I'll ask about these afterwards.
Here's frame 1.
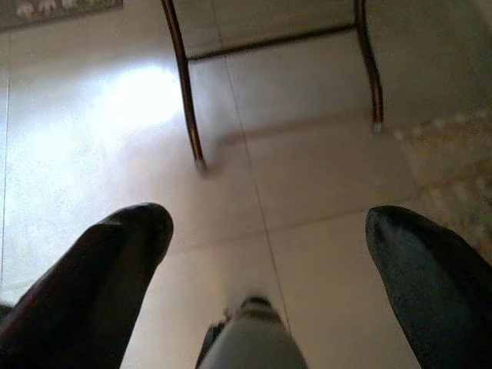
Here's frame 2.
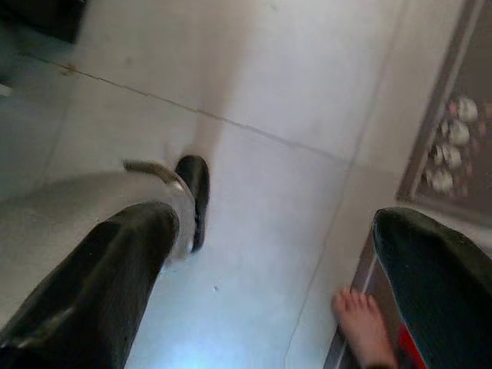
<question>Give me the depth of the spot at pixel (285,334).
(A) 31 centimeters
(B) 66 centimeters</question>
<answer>B</answer>
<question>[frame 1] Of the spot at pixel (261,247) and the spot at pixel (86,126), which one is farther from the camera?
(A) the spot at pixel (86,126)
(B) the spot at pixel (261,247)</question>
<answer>A</answer>
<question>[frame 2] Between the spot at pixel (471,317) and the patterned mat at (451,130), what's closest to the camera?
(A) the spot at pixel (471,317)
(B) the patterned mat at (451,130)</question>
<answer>A</answer>
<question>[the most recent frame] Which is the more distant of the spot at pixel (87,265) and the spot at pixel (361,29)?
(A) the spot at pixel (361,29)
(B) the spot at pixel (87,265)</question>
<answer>A</answer>
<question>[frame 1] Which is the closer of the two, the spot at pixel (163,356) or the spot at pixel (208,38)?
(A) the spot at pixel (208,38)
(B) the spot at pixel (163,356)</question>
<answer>B</answer>
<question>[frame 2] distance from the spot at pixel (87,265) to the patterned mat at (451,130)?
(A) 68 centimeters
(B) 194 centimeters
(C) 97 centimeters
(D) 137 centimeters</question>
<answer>A</answer>
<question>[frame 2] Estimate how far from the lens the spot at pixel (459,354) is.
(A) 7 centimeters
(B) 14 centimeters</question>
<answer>A</answer>
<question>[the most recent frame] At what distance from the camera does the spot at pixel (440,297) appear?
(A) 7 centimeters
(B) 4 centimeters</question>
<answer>A</answer>
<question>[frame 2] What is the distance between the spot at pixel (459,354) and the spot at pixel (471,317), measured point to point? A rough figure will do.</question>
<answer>1 centimeter</answer>
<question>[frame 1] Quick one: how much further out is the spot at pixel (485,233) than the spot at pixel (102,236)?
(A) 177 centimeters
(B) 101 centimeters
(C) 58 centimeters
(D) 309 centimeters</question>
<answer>C</answer>
